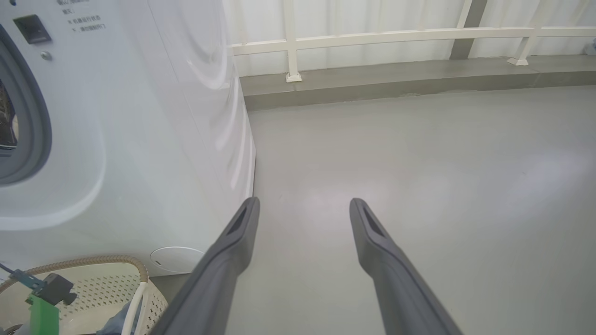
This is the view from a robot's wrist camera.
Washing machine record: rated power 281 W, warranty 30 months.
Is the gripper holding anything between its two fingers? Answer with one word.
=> No
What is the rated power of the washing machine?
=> 281 W
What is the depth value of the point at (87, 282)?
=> About 41.1 cm.
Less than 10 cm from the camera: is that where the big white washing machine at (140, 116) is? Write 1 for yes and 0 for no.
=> 0
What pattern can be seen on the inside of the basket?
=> The inside of the basket is dotted with rows of small holes.
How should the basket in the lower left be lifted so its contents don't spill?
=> Grip the rim and keep it level.
